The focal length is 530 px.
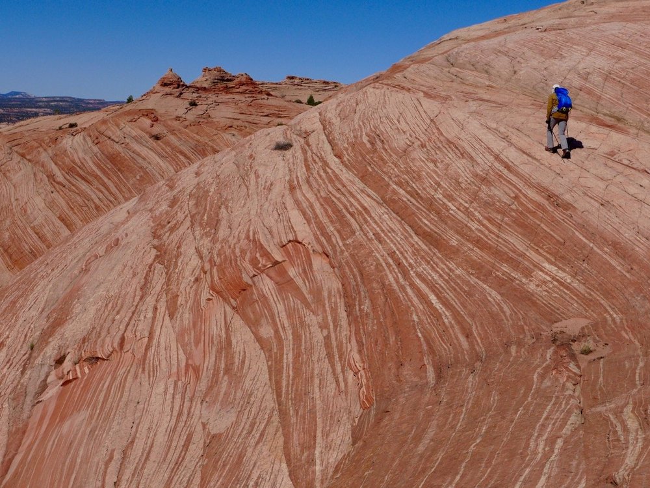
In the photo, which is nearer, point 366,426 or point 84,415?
point 366,426

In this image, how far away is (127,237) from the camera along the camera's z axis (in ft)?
62.7

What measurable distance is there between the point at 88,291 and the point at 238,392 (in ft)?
22.8

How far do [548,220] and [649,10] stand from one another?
11.6 metres

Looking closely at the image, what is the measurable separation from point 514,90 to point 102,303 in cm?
1511

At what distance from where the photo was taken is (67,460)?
13812 millimetres

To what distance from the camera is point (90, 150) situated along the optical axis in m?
34.4

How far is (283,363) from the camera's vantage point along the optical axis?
1391cm

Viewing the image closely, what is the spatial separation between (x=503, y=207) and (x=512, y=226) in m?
0.59

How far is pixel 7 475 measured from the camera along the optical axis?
14.4 m

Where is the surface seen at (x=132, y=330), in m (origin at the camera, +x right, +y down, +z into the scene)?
(-5.69, 2.55, 15.74)

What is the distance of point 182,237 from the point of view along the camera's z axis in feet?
58.2

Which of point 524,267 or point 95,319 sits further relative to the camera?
point 95,319

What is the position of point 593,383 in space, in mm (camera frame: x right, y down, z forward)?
(5055, 2629, 10016)

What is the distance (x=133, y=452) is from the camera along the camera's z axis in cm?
1363

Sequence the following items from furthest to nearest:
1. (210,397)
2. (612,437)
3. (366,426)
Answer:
1. (210,397)
2. (366,426)
3. (612,437)

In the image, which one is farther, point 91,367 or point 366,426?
point 91,367

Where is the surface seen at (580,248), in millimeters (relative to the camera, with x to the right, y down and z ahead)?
(5940, 113, 12367)

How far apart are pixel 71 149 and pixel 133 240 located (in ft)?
64.7

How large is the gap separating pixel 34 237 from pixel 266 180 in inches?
782

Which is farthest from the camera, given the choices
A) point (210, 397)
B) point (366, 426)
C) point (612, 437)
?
point (210, 397)

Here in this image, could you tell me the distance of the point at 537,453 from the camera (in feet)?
28.1

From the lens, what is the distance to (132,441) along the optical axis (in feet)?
45.3
